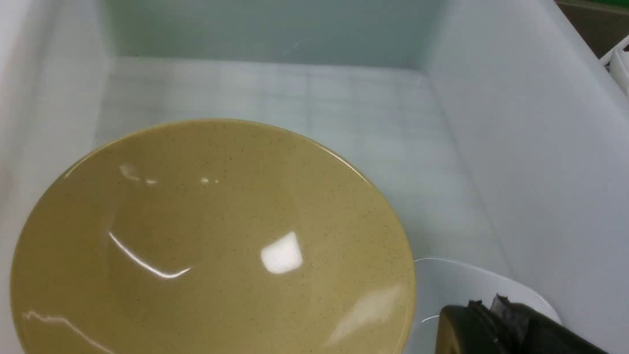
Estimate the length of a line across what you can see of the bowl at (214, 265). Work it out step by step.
Actual size ≈ 22.1 cm
Opposite edges: (12, 266), (413, 266)
Size in the image = 413 - 12 = 401 px
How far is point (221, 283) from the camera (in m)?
0.361
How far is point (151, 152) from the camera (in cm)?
36.0
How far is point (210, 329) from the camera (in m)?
0.338
